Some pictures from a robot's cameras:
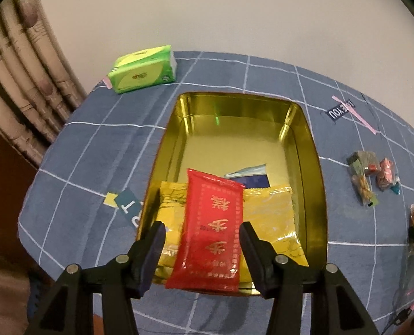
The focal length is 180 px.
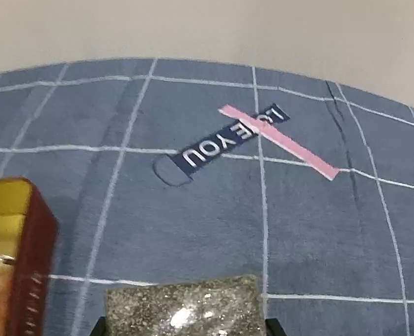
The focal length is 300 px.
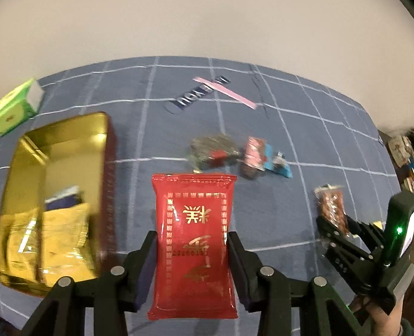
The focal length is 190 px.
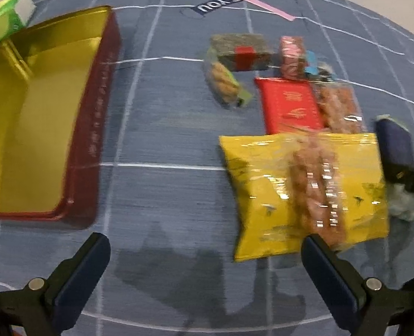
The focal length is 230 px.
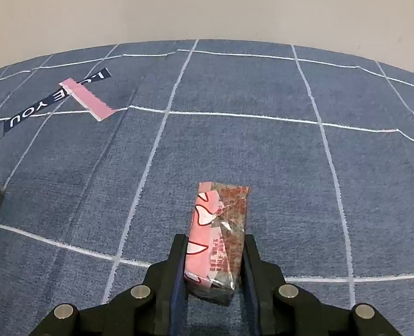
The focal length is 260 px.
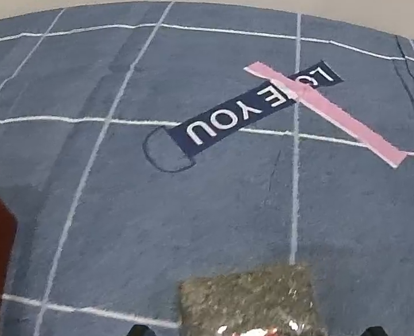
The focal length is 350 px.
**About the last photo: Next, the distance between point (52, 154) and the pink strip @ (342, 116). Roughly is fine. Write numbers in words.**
twenty centimetres

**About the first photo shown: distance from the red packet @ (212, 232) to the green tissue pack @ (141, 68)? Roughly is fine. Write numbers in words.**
thirty-two centimetres

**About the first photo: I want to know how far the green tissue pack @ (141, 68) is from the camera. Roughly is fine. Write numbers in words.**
twenty-nine centimetres

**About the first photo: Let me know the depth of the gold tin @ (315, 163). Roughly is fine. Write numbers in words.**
seventeen centimetres

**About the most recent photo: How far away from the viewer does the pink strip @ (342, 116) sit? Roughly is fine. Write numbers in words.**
twenty-four centimetres

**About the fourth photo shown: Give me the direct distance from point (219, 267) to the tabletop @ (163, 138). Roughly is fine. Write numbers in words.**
twelve centimetres

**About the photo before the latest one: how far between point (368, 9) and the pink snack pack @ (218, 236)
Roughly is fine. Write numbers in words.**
thirty-five centimetres

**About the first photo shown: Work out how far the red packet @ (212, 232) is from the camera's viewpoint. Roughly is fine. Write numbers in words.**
fourteen centimetres

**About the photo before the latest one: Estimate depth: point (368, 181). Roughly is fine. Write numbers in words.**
fifteen centimetres

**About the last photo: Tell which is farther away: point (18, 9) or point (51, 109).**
point (18, 9)

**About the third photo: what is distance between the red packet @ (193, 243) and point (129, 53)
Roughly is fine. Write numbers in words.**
forty-six centimetres

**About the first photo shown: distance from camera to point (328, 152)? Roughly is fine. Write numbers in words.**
twenty-four centimetres

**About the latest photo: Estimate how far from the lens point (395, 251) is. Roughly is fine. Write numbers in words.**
seventeen centimetres

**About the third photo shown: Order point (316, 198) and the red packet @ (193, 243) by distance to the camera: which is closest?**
the red packet @ (193, 243)

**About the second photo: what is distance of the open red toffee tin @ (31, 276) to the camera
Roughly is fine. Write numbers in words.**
sixteen centimetres

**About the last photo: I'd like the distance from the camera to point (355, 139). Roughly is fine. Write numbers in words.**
twenty-two centimetres

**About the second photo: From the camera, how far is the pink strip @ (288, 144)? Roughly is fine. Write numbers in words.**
twenty-nine centimetres

